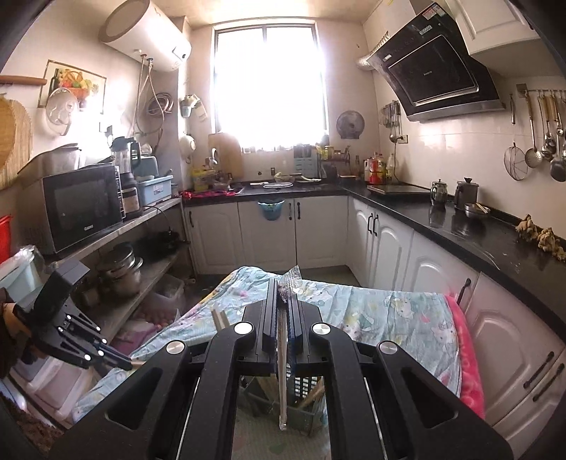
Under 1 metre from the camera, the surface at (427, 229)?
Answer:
yes
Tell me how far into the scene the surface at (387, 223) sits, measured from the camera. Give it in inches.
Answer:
40.4
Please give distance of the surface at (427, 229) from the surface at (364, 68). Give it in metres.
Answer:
1.933
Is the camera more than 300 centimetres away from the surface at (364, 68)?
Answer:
no
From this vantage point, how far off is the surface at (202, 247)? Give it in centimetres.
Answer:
164.0
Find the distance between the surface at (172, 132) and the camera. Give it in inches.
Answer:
61.8
